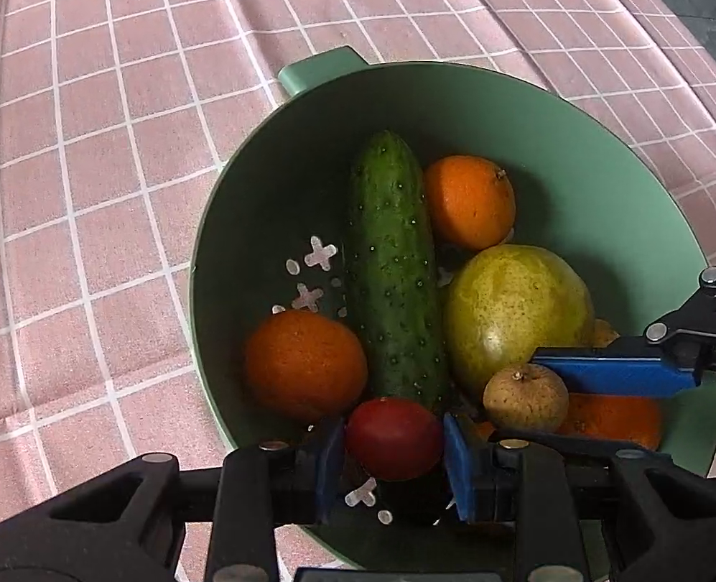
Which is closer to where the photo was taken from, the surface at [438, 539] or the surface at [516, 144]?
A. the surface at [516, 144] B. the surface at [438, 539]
B

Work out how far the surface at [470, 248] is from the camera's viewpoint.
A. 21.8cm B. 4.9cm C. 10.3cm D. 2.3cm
A

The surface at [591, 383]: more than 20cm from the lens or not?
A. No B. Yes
A

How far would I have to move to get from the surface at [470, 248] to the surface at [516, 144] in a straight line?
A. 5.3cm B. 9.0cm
A

